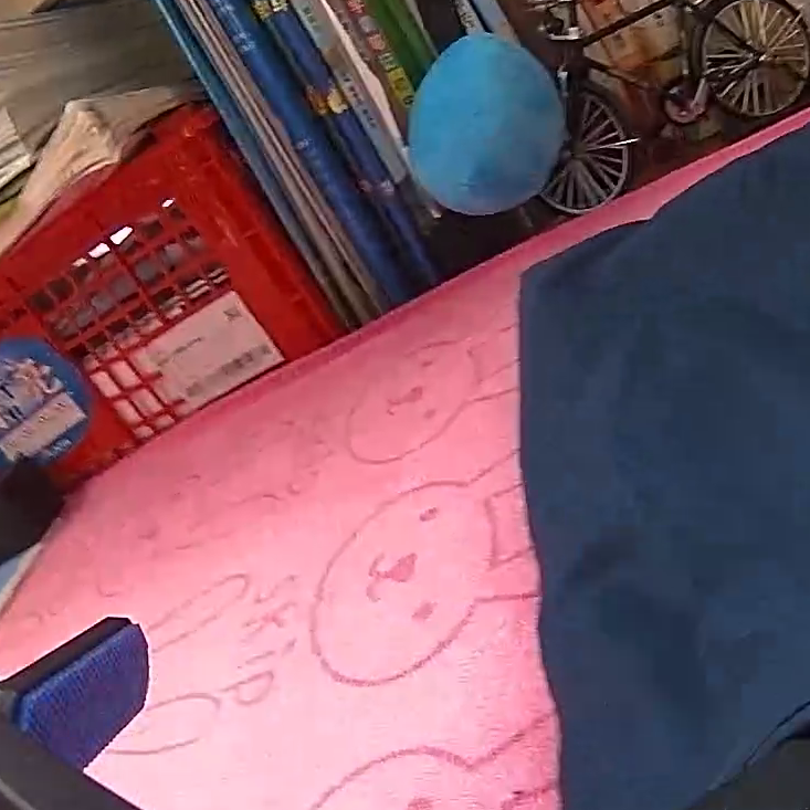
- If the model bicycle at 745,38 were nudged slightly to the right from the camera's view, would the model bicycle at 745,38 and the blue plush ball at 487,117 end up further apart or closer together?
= further apart
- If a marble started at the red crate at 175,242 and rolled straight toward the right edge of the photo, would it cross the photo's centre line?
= yes
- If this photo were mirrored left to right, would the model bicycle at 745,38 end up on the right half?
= no
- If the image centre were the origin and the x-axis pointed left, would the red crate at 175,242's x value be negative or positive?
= positive
